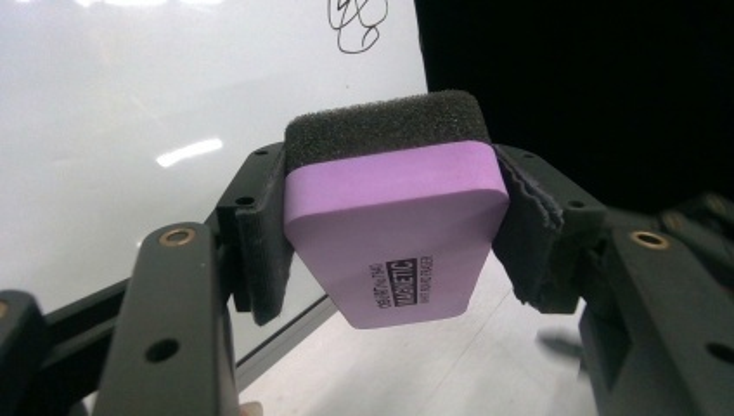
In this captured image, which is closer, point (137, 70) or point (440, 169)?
point (440, 169)

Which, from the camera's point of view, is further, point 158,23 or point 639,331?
point 158,23

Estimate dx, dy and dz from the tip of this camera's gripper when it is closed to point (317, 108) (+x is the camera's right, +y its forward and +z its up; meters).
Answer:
(-0.035, 0.122, 0.056)

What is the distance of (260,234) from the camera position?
0.254 feet

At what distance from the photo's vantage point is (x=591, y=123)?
1.553ft

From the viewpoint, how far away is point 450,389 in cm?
26.5

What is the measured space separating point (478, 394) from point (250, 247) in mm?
252

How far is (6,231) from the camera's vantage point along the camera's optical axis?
0.131 m

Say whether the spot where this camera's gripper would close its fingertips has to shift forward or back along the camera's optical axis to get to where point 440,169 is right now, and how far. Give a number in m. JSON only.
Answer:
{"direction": "back", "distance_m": 0.021}

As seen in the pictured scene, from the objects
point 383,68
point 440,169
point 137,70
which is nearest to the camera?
point 440,169

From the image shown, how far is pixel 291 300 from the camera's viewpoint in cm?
22.7

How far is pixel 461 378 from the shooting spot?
10.74 inches

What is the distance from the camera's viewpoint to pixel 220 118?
185 millimetres

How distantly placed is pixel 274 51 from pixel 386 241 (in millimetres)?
151

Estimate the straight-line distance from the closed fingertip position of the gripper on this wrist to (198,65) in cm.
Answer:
12.3

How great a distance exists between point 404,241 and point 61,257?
5.32 inches

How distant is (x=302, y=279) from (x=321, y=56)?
137mm

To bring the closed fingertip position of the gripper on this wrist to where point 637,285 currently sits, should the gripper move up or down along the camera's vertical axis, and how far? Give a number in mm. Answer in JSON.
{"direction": "down", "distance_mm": 17}

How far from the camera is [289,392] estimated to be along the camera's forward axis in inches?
8.99

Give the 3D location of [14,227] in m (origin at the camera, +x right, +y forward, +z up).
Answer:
(-0.126, 0.133, -0.007)

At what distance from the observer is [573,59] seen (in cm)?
42.3

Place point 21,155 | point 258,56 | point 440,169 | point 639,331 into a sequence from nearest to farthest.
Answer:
point 639,331 < point 440,169 < point 21,155 < point 258,56

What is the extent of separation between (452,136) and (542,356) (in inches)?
11.49

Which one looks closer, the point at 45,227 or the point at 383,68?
the point at 45,227

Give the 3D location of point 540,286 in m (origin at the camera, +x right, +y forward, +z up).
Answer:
(0.037, 0.080, -0.017)

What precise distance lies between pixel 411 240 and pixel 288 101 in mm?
144

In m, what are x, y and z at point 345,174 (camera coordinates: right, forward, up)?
(-0.005, 0.089, 0.008)
